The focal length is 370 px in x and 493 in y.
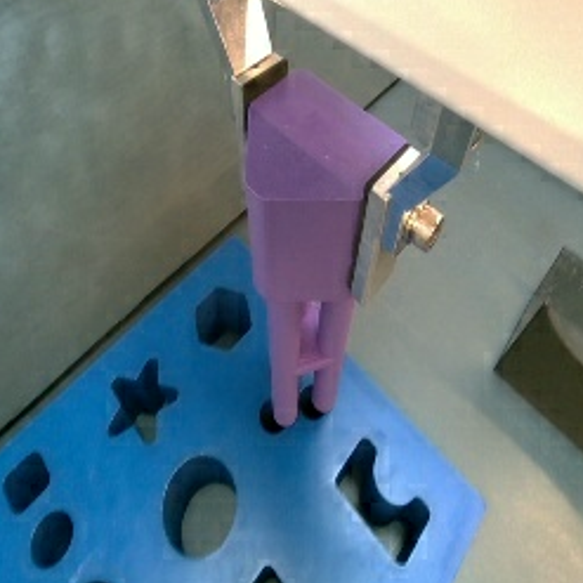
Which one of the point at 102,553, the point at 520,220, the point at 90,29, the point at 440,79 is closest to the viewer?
the point at 440,79

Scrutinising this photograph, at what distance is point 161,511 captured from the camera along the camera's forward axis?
211 millimetres

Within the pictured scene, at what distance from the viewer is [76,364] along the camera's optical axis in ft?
0.992

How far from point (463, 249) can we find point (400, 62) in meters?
0.338

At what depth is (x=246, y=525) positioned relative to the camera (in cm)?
20.9

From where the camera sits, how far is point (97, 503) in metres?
0.212

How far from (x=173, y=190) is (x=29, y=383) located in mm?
167

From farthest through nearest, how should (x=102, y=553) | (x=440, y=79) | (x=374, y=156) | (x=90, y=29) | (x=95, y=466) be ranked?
(x=90, y=29) > (x=95, y=466) > (x=102, y=553) > (x=374, y=156) > (x=440, y=79)

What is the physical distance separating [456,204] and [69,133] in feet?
1.222

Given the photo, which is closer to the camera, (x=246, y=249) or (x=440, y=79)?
(x=440, y=79)

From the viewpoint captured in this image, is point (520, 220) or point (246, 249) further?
point (520, 220)

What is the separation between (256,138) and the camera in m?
0.131

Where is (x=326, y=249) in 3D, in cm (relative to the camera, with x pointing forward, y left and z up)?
(13.3, -1.3, 1.1)

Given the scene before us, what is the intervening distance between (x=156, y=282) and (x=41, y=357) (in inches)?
3.95

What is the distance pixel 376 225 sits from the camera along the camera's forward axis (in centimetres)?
12.1

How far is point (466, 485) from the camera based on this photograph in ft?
0.728

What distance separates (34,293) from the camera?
0.281m

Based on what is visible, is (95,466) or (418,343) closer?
(95,466)

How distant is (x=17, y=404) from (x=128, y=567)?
0.500ft

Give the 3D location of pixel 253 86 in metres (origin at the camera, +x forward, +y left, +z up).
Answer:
(0.135, 0.014, 0.056)

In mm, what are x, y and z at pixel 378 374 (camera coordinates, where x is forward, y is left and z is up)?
(308, -73, -52)

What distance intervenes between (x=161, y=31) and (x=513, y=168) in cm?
39.3

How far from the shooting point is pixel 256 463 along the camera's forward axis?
0.225 meters
